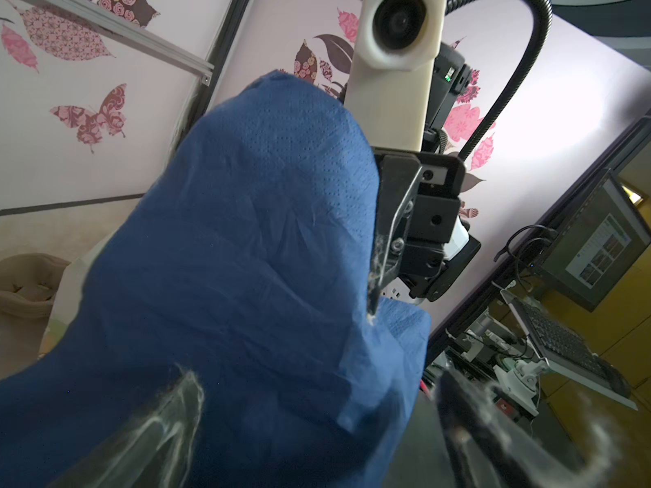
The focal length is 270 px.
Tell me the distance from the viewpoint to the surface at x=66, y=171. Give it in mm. 650 millimetres
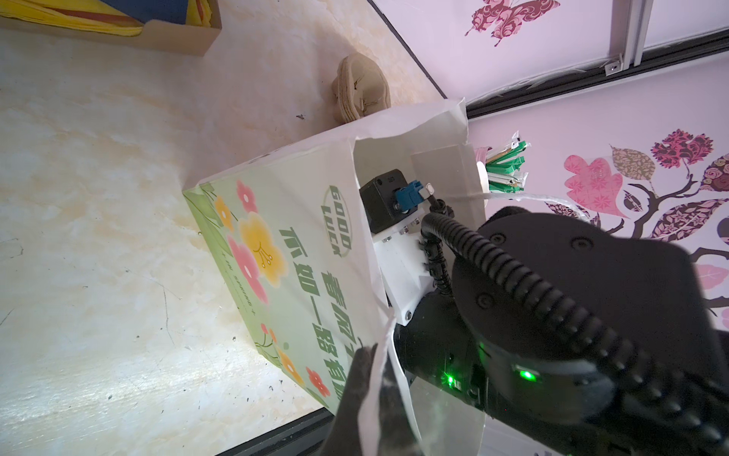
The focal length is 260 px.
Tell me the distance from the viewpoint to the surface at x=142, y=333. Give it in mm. 245 millimetres
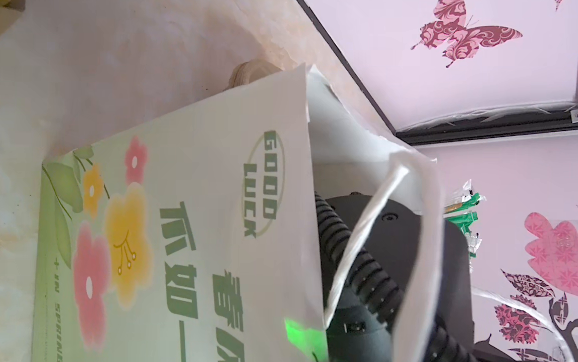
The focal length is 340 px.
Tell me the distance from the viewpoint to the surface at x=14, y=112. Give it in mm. 268 millimetres
